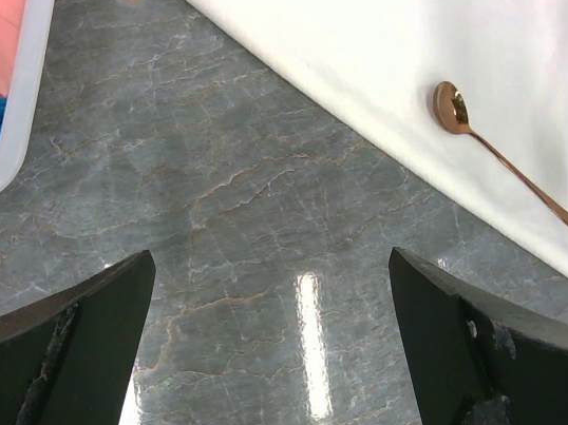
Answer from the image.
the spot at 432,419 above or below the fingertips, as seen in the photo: below
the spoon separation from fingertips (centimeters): 30
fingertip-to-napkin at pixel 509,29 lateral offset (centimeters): right by 24
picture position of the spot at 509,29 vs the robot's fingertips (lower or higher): higher
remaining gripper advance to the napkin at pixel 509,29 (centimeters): 33
